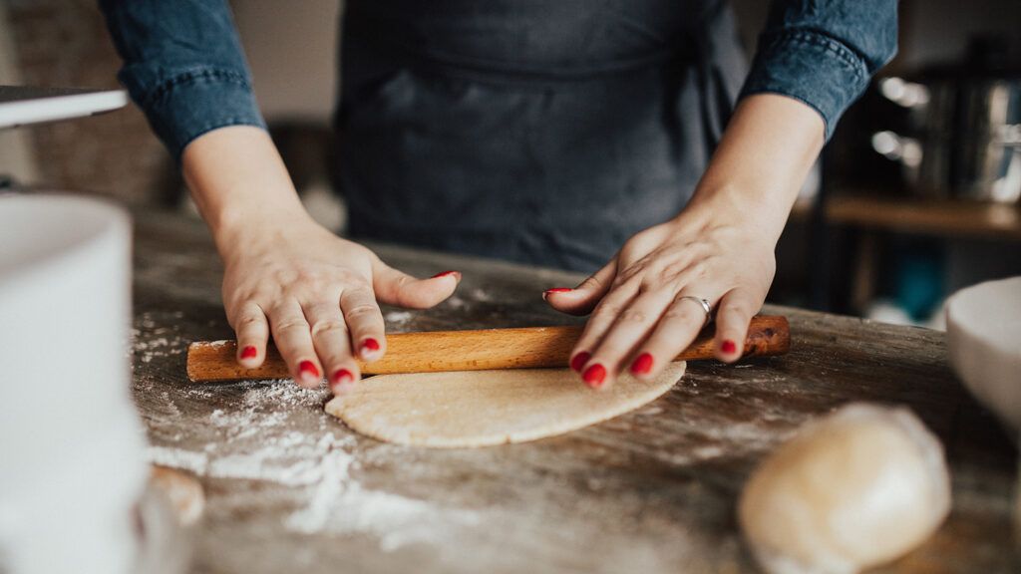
Operator: What is the length of the wooden rolling pin located at (470,353) at its widest or tallest, whichever is longer (centimeters)?
Robot: 39.2 cm
Operator: Estimate the actual length of the rolled dough located at (488,406). Use centimeters.
Robot: 21.4 cm
